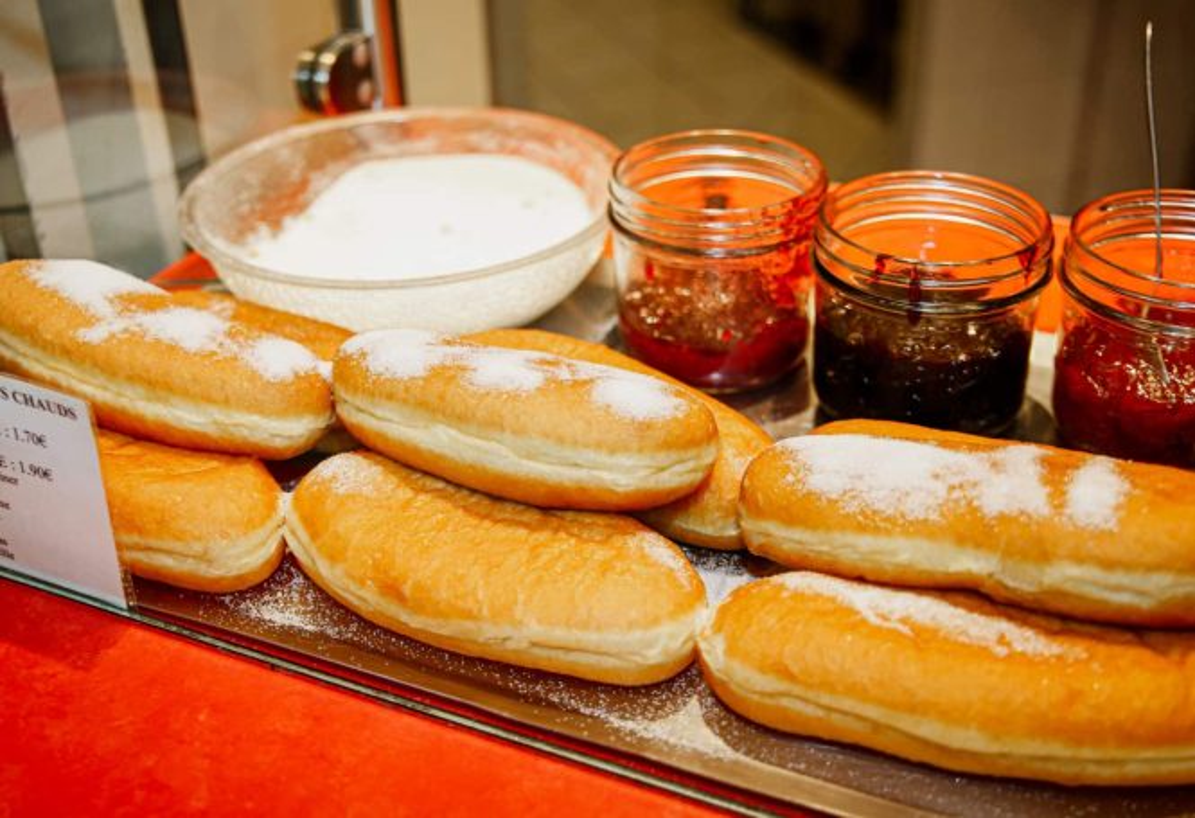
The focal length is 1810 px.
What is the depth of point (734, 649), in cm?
65.5
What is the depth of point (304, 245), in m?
0.938
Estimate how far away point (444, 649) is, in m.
0.700
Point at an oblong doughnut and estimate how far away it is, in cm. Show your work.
Position in the image: (495, 572)
Edges: (286, 515), (692, 630)
Span in pixels = √((692 - 286)² + (630 - 515)²) = 422 px
Real span ≈ 16.0 cm
Depth = focal length · real span / span in pixels = 1810 · 16.0 / 422 = 68.6 cm
